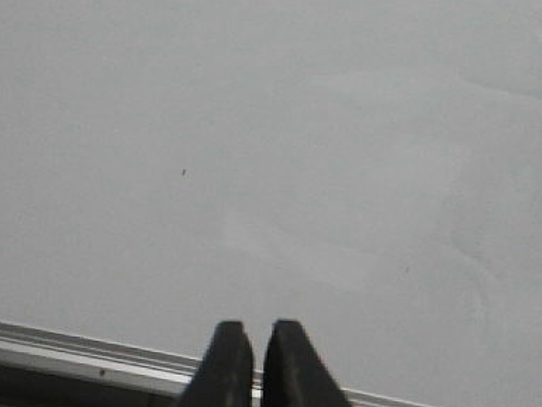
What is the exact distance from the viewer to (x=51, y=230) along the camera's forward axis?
286 millimetres

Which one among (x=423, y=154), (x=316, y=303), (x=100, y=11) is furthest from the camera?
(x=316, y=303)

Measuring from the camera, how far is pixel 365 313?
1.010ft

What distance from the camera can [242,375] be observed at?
0.304 feet

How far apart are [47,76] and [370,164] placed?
0.432 feet

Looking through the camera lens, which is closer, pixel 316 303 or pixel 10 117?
pixel 10 117

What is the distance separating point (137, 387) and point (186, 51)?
0.504 ft

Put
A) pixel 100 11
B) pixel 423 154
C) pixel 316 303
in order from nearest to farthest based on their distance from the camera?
pixel 100 11
pixel 423 154
pixel 316 303

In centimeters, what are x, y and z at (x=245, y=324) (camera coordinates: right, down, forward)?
(-1.1, 5.3, 30.8)

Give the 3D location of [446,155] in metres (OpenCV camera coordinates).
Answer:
(0.071, -0.019, 0.282)

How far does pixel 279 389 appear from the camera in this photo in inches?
3.57

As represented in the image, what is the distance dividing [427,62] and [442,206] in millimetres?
61

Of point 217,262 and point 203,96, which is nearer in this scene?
point 203,96

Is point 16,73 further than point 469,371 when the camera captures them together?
No

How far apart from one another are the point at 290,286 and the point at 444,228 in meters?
0.069

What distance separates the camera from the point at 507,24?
26.3cm

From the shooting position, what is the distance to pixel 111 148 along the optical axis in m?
0.275

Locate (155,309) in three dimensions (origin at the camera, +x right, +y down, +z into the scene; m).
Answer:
(-0.050, 0.046, 0.303)

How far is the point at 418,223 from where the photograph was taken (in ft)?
0.961

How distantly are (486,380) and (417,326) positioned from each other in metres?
0.045

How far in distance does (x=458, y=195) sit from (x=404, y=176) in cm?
2.4

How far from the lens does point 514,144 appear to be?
28.1cm

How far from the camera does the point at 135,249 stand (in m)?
0.292
